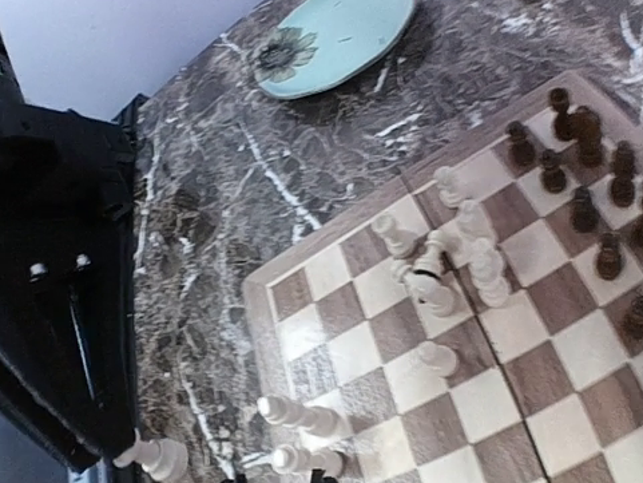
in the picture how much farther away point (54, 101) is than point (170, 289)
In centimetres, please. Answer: 29.2
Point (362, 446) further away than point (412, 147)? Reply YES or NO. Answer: NO.
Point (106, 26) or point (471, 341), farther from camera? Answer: point (106, 26)
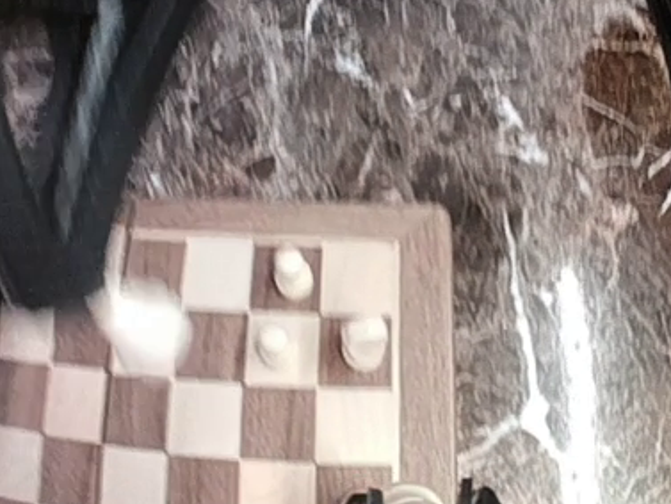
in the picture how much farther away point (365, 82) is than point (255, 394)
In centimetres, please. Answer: 8.2
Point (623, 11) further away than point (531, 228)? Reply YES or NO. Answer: YES.
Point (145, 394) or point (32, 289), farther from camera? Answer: point (145, 394)
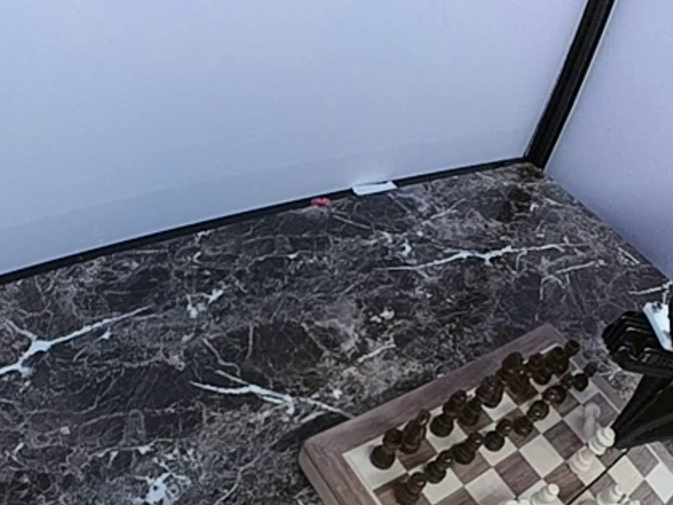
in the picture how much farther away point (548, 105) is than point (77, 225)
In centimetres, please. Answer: 37.4
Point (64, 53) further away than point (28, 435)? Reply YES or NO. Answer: YES.
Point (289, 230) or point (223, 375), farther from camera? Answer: point (289, 230)
